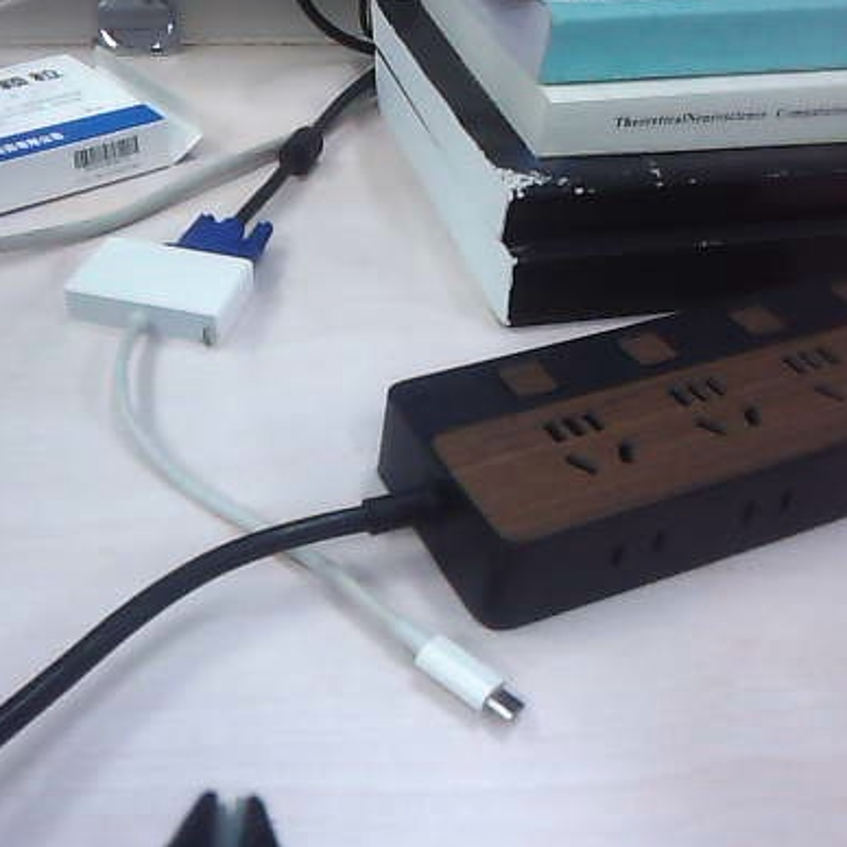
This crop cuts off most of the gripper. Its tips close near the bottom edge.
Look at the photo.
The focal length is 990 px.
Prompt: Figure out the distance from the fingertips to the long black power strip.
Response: 209 millimetres

